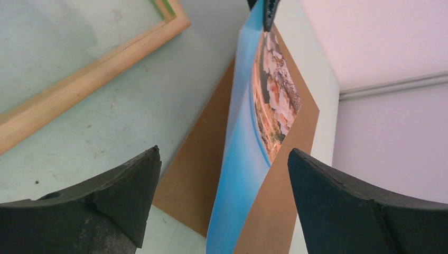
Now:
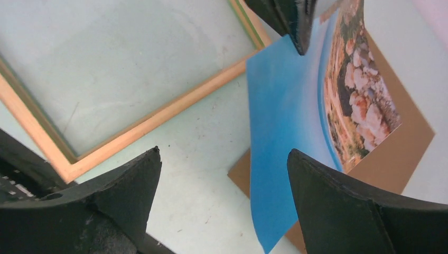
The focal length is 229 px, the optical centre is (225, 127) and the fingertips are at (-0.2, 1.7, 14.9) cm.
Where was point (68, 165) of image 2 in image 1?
out of view
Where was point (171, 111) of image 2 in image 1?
[34, 120]
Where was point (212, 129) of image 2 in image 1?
[114, 139]
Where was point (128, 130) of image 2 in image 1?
out of view
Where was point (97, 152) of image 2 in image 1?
out of view
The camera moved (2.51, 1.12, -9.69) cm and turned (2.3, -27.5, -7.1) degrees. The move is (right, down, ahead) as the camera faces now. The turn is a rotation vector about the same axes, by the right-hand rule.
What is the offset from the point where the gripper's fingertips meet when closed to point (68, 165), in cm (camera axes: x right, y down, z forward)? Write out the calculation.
In image 1: out of view, so can't triangulate
Depth ≈ 25.6 cm
Right of the camera ≈ -17.8 cm
Down from the camera ≈ 4.3 cm
From the fingertips = (right, down, depth) − fingertips = (-17.8, 4.3, 25.6) − (-0.2, 1.7, 14.9) = (-17.6, 2.6, 10.7) cm
Would the fingertips close on that exact spot? no
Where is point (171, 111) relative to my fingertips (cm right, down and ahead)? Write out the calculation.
In image 1: (34, 120)
Lens distortion: small
Corrected for the turn = (34, 120) rotated by (-2.3, 27.5, 7.1) degrees = (176, 117)
Disparity in y = 117 − 111 = 6 px, too small to triangulate
Depth ≈ 29.7 cm
Right of the camera = (x − centre x) × depth ÷ focal length = (171 − 225) × 29.7 ÷ 229 = -7.0 cm
Down from the camera = (y − centre y) × depth ÷ focal length = (111 − 127) × 29.7 ÷ 229 = -2.1 cm
From the fingertips = (right, down, depth) − fingertips = (-7.0, -2.1, 29.7) − (-0.2, 1.7, 14.9) = (-6.8, -3.8, 14.8) cm
Would the fingertips close on that exact spot? no
